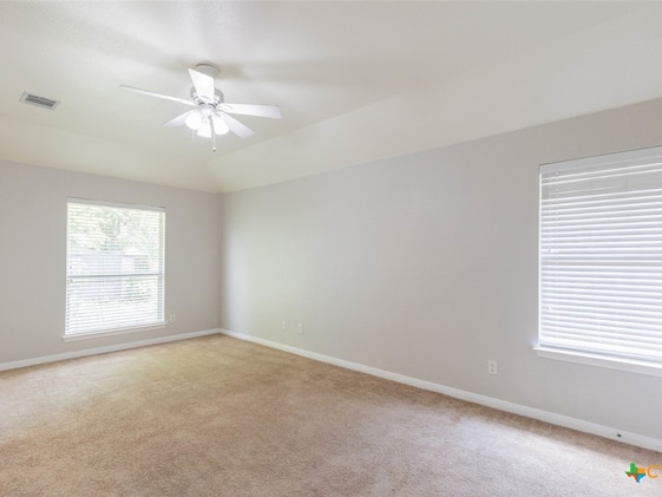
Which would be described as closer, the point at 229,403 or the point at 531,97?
the point at 531,97

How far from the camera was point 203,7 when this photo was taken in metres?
2.05

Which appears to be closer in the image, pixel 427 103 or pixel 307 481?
pixel 307 481

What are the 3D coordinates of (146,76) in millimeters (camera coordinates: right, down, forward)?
(-1438, -1353, 2814)

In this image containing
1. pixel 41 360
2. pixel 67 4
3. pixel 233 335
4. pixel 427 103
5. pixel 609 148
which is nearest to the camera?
pixel 67 4

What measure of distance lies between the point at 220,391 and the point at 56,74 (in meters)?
3.04

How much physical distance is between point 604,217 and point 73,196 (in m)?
5.84

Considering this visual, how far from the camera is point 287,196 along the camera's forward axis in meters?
5.01

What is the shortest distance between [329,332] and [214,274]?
271cm

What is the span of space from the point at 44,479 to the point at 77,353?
3.07 m

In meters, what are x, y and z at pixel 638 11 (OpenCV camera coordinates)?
(1.77, -1.36, 1.92)

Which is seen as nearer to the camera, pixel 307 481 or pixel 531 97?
pixel 307 481

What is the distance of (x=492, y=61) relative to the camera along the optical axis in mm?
2491

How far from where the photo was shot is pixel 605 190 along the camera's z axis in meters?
2.53

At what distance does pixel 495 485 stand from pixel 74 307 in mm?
5166

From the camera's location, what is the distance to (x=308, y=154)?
4.31m

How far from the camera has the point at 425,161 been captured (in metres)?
3.53

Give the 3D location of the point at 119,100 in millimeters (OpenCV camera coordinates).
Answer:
(-1918, -1347, 3282)

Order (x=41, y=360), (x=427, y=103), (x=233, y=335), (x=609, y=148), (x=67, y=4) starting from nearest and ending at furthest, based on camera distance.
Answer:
(x=67, y=4) → (x=609, y=148) → (x=427, y=103) → (x=41, y=360) → (x=233, y=335)

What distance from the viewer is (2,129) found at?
150 inches

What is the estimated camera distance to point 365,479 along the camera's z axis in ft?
6.76

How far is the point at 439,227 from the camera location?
3398 mm

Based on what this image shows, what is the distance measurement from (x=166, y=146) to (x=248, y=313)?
2.67 metres
